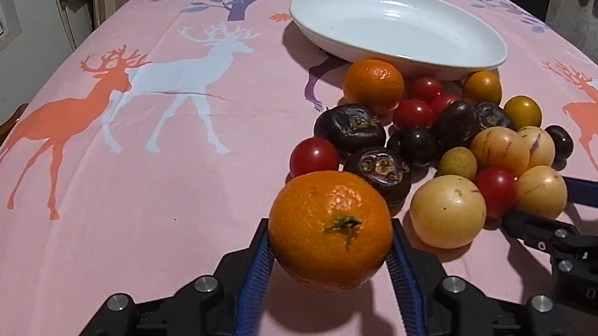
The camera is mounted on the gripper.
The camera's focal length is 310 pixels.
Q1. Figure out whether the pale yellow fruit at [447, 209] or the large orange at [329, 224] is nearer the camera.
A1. The large orange

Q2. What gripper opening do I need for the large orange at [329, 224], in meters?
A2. 0.042 m

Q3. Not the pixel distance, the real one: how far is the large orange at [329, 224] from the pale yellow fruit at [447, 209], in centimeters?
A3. 7.8 cm

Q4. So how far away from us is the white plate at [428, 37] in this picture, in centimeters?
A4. 34.8 cm

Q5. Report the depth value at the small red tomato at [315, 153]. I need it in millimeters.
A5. 171 mm

